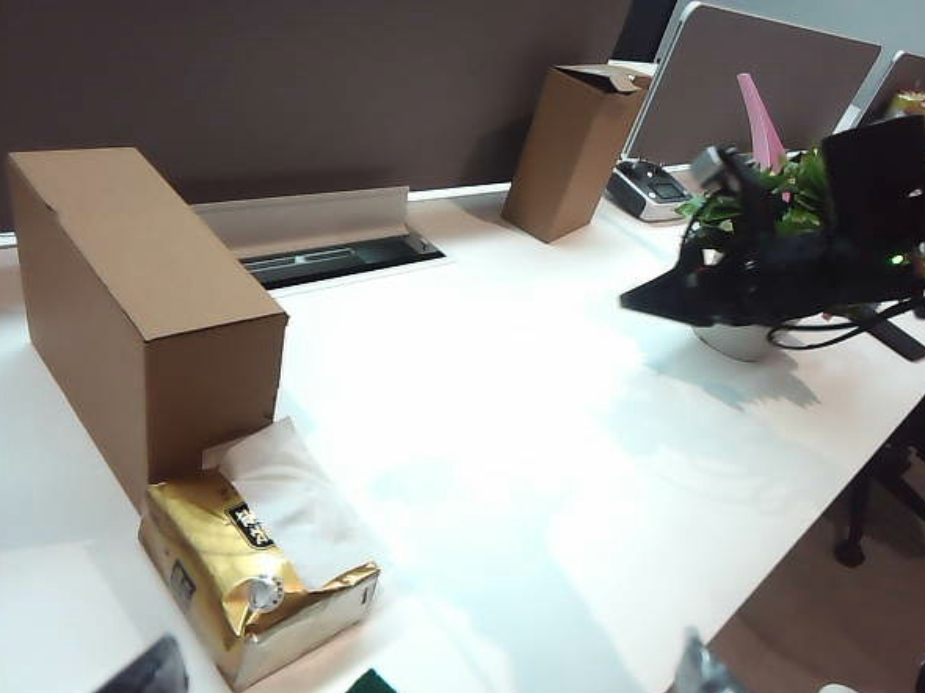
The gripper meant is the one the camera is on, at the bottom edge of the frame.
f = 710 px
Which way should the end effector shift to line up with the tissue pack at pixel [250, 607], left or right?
left

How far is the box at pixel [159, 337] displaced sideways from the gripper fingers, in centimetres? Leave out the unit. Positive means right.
-18.9

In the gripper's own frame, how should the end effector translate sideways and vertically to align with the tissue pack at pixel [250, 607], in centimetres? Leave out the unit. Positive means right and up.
-14.0, -24.6

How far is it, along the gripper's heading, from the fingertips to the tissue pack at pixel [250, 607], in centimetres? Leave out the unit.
24.0

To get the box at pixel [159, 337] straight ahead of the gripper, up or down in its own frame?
down

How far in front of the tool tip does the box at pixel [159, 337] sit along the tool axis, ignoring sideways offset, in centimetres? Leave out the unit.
30.6

